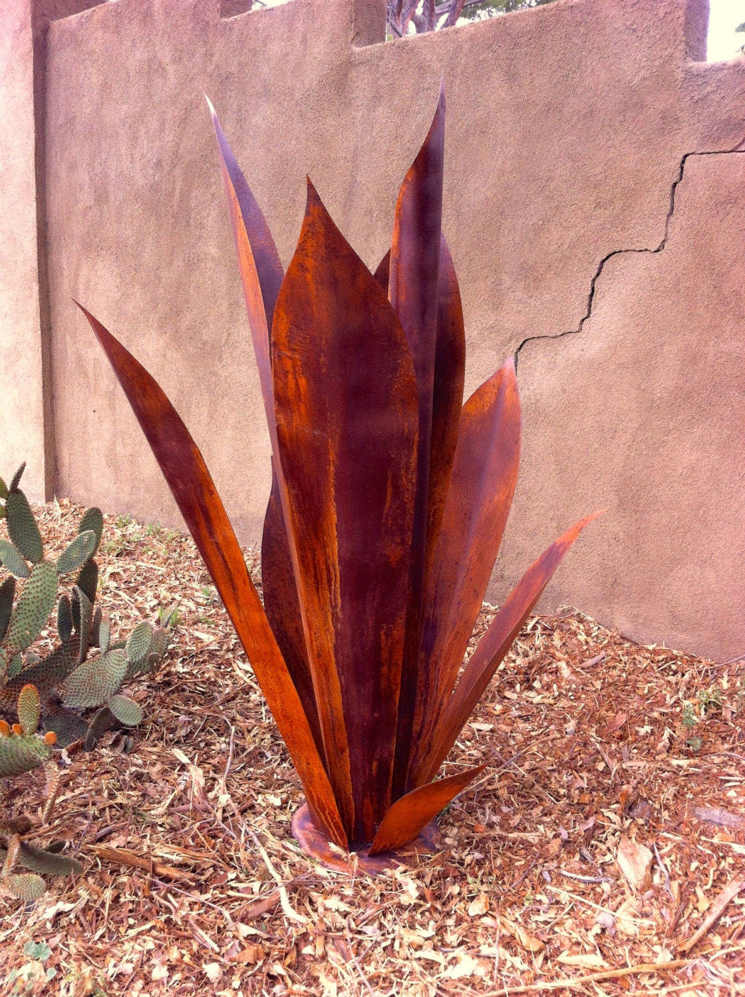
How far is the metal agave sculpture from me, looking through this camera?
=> Depth: 1.59 m.
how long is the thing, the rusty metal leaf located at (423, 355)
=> Best guess, 1.10 m.
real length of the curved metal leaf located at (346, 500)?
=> Estimated 0.98 m.
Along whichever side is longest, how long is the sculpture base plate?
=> Looks like 0.25 m.
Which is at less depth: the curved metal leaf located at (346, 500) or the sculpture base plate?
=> Going with the curved metal leaf.
